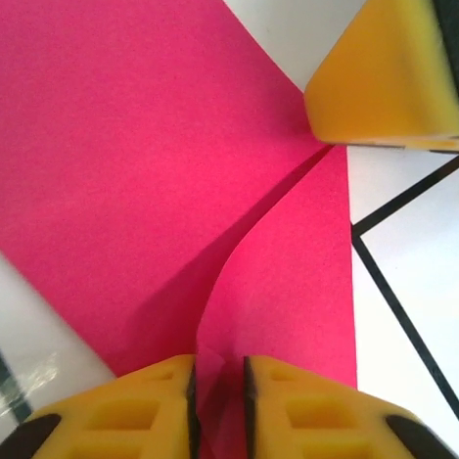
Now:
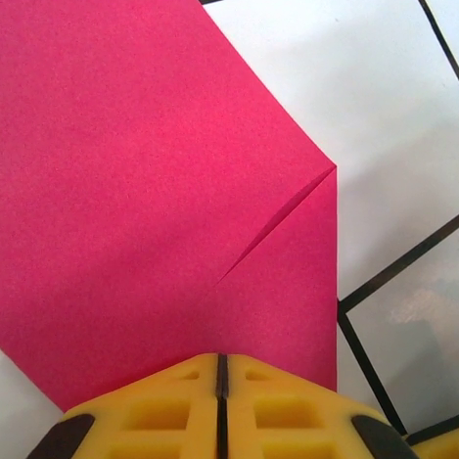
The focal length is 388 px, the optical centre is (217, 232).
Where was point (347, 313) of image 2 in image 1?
[362, 236]
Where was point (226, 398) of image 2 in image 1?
on the gripper
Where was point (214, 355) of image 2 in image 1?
on the gripper
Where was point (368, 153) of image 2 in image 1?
hidden
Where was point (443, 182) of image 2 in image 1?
hidden
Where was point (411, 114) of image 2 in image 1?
hidden
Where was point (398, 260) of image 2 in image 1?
[410, 188]
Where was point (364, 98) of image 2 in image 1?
hidden
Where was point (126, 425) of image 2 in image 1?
on the gripper
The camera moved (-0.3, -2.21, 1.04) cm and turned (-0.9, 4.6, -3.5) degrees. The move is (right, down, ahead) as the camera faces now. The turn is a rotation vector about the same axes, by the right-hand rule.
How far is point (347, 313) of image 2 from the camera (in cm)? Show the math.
Same point in image 1: (362, 236)
Lens distortion: small
Without the rotation = (362, 236) rotated by (0.9, -4.6, 3.5) degrees = (327, 238)
Disparity in y = 238 - 313 = -75 px
Pixels from centre = 238 - 232 = 6 px
Depth = (focal length · move down - pixels from centre · move ahead) / disparity = (388 · (-2.21) - 6 · 1.04) / (-75) = (-857.48 - 6.24) / (-75) = -863.72 / (-75) = 11.5 cm
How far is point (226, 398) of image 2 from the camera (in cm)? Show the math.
Same point in image 1: it moves with the camera, so can't triangulate
Depth ≈ 7.1 cm
